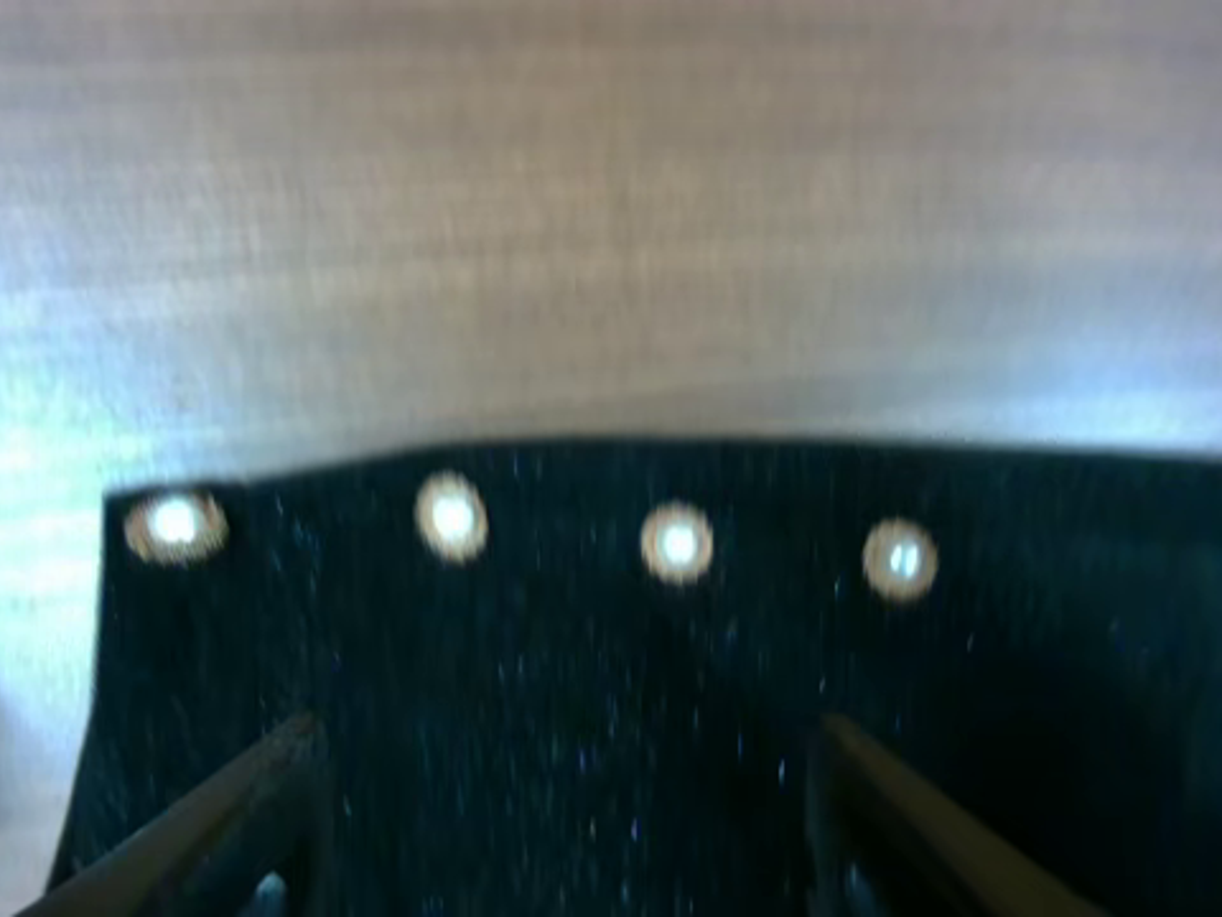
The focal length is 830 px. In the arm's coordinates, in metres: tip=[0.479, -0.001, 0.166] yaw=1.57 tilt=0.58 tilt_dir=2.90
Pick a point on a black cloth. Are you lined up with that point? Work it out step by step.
Black cloth: pixel (1126, 678)
Spot straight below the gripper: (493, 627)
Gap right in the image ≈ 0.222 m
Gap up in the image ≈ -0.022 m
Image right, in the arm's axes = (cos(yaw), sin(yaw)) = (cos(1.57), sin(1.57)) = (0.001, 1.000)
Image up, in the arm's axes = (-sin(yaw), cos(yaw)) = (-1.000, 0.001)
Move = gap right × image right + gap up × image up = 0.222 × (0.001, 1.000) + (-0.022) × (-1.000, 0.001) = (0.022, 0.222) m
New position = tip + move = (0.479, -0.001) + (0.022, 0.222) = (0.501, 0.221) m
Length of the move = √(0.022² + 0.222²) = 0.223 m
Lined up (within 0.02 m)? 0.223 ≥ 0.02, so no
